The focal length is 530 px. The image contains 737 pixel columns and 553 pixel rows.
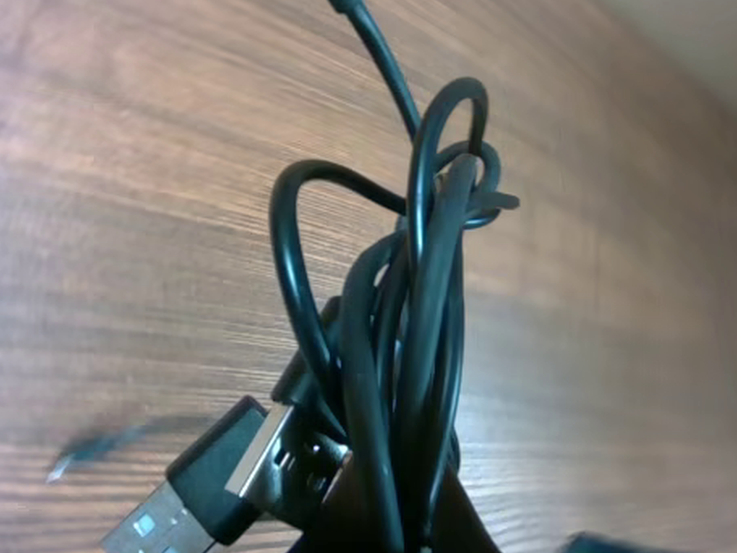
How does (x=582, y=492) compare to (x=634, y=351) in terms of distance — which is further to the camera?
(x=634, y=351)

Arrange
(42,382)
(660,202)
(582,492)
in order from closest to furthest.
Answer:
(42,382), (582,492), (660,202)

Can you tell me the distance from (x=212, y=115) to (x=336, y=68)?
10.3 centimetres

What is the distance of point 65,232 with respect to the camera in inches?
10.37

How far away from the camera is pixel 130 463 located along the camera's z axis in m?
0.26

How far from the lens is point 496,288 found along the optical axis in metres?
0.42

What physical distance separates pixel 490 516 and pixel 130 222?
311mm

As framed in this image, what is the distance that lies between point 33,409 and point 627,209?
551mm

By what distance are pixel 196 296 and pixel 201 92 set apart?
0.395 ft

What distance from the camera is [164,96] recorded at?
301 millimetres

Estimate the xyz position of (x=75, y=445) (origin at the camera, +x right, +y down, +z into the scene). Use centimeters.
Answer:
(-13.5, 7.8, 25.1)

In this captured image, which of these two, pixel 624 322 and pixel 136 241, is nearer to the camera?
pixel 136 241

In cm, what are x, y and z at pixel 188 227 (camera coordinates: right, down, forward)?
(-9.9, -2.7, 29.6)

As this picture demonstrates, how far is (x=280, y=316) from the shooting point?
31.6 centimetres

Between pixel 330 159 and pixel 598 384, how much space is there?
323mm

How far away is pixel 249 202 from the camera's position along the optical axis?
1.043ft

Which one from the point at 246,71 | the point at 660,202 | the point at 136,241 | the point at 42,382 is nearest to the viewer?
the point at 42,382

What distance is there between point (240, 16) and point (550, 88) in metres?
0.32

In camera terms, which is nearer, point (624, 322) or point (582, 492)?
point (582, 492)

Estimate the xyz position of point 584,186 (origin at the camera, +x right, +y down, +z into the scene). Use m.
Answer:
(0.218, -0.091, 0.515)

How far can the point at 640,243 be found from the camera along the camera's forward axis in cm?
55.9

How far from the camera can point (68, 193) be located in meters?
0.27

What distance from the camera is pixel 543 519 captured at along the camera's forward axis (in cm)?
40.8
